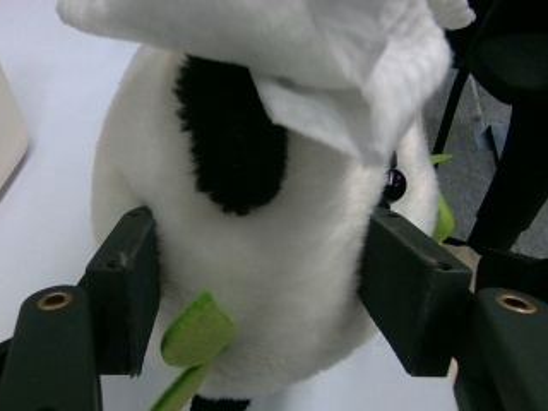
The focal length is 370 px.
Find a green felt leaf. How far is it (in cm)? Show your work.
Location: (197, 338)
Edges: (169, 364), (221, 312)
Span in pixels = √((221 - 169)² + (364 - 312)²) = 74 px
Actual span ≈ 1.8 cm
Depth = focal length × actual span / span in pixels = 370 × 1.8 / 74 = 9.0 cm
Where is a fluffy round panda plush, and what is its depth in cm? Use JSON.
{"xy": [259, 197], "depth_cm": 8.6}
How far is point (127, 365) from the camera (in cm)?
7.4
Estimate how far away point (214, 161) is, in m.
0.086
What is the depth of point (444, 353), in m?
0.071
